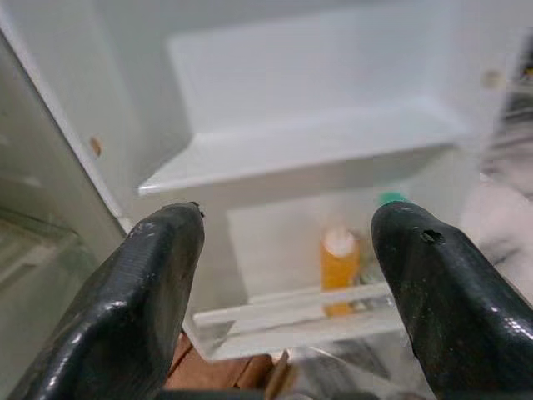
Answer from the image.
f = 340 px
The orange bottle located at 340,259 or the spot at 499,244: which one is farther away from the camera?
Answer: The spot at 499,244 is more distant.
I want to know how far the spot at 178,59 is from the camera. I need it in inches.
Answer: Depth: 12.1 inches.
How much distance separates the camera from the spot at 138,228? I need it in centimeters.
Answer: I'd estimate 7.5 centimeters.
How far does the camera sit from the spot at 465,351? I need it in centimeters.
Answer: Maybe 6.1 centimeters.
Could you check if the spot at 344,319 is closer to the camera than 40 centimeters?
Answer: nope
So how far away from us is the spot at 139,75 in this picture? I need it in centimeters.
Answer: It's about 30.7 centimeters away.
